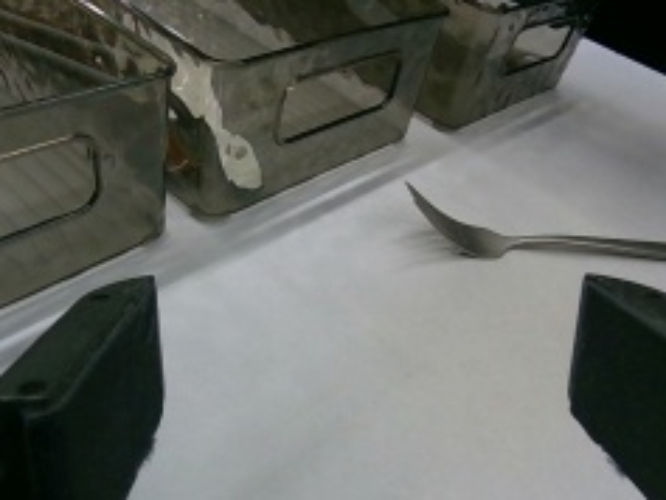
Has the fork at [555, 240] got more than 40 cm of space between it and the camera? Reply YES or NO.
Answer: NO
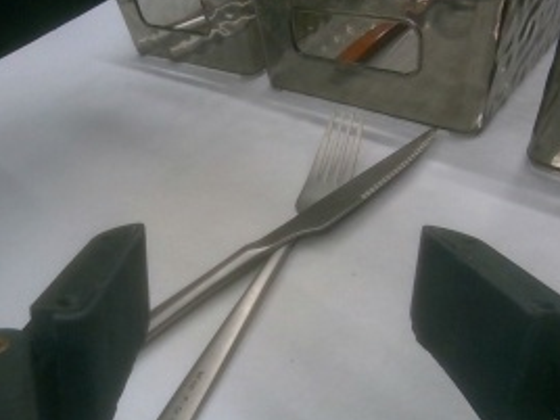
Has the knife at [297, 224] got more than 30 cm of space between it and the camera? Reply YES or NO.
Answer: NO
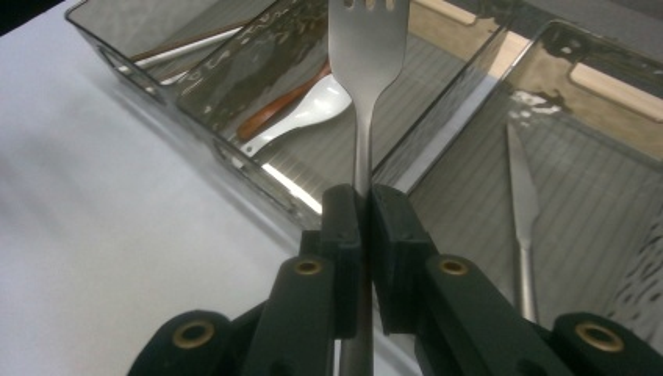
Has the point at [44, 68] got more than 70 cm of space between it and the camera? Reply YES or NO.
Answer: NO
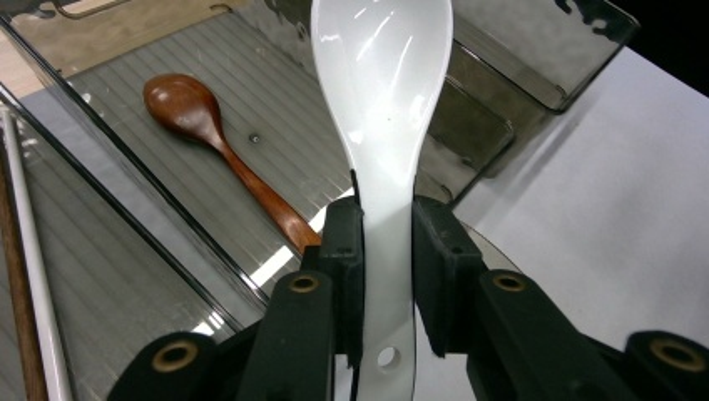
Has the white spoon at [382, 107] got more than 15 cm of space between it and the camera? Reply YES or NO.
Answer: NO
